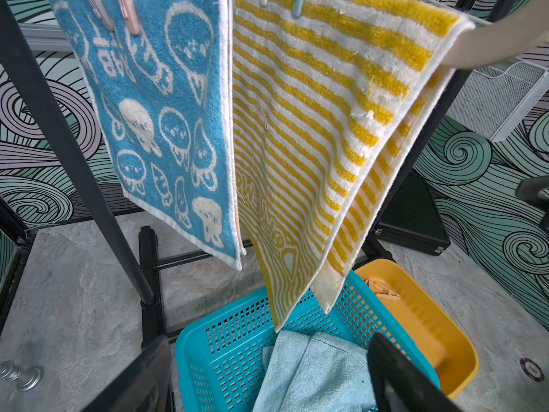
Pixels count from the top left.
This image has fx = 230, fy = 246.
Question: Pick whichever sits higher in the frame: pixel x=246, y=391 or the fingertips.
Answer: the fingertips

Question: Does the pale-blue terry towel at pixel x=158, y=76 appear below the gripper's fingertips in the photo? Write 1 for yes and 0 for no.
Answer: 0

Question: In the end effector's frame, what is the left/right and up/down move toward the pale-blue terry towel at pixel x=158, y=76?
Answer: 10.0 centimetres left, then 9.5 centimetres up

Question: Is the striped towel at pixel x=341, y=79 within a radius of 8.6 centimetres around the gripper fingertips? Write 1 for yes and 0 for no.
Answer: 0

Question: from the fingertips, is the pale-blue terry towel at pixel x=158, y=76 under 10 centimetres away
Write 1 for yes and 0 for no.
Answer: 0

